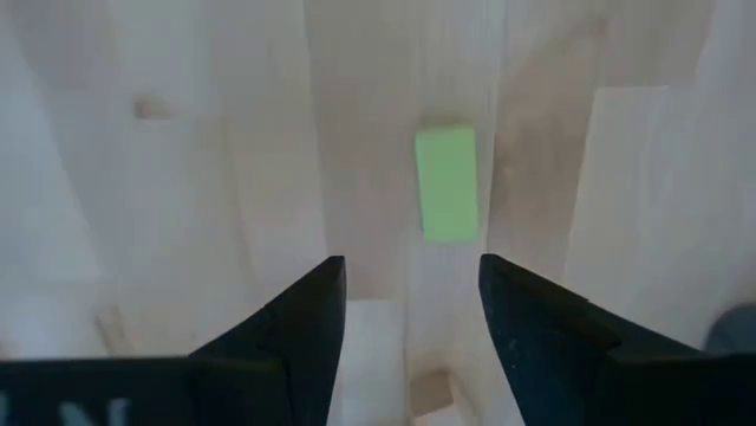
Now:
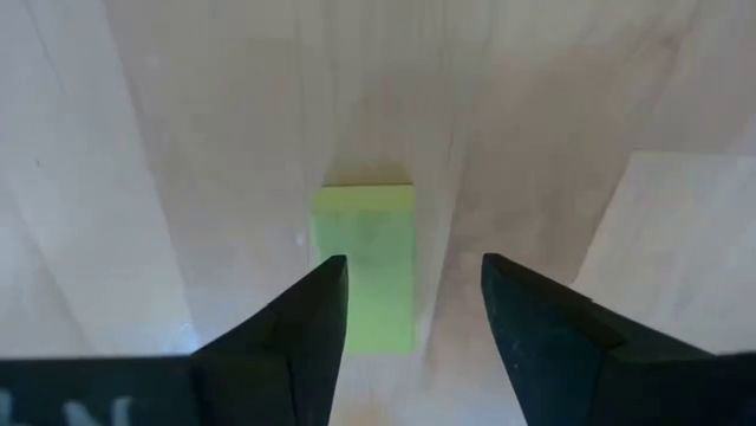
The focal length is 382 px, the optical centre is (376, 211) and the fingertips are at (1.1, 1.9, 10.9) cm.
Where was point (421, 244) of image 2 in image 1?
[477, 165]
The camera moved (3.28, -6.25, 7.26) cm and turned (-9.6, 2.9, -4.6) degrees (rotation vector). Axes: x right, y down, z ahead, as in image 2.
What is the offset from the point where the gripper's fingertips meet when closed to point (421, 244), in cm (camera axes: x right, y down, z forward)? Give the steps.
In image 1: (477, 165)
Lens distortion: small
With the camera's turn undone = (477, 165) rotated by (9.6, -2.9, 4.6) degrees = (466, 107)
Shift in y = 107 - 244 = -137 px
Pixels from centre = 107 - 211 = -104 px
Depth = (focal length * move down - pixels from centre * move ahead) / shift = (382 * (-6.25) - (-104) * 7.26) / (-137) = (-2387.5 - (-755.04)) / (-137) = -1632.46 / (-137) = 11.9 cm
Right of the camera = (x - centre x) * depth / focal length = (421 - 376) * 11.9 / 382 = 1.4 cm
Down from the camera = (y - centre y) * depth / focal length = (244 - 211) * 11.9 / 382 = 1.0 cm
From the fingertips = (right, down, depth) - fingertips = (1.4, 1.0, 11.9) - (1.1, 1.9, 10.9) = (0.3, -0.9, 1.0) cm
Between the fingers? maybe
